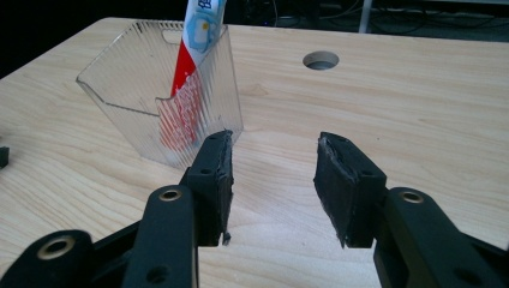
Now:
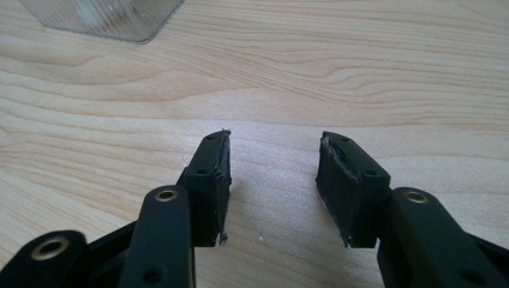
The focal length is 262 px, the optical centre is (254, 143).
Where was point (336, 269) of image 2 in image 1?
out of view
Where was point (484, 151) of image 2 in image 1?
out of view
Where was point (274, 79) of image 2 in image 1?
[293, 218]
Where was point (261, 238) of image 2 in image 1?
out of view
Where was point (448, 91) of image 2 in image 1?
hidden
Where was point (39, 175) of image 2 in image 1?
hidden
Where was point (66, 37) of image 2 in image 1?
[155, 167]
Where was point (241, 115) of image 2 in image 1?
[272, 244]
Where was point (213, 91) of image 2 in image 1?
[253, 223]
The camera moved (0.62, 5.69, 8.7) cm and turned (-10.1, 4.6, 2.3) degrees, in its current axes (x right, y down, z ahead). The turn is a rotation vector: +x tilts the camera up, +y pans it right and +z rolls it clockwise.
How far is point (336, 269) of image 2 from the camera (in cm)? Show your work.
In image 1: out of view, so can't triangulate
Estimated depth: about 9.4 cm
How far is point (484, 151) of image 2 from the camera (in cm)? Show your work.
In image 1: out of view, so can't triangulate
Estimated depth: about 11.0 cm
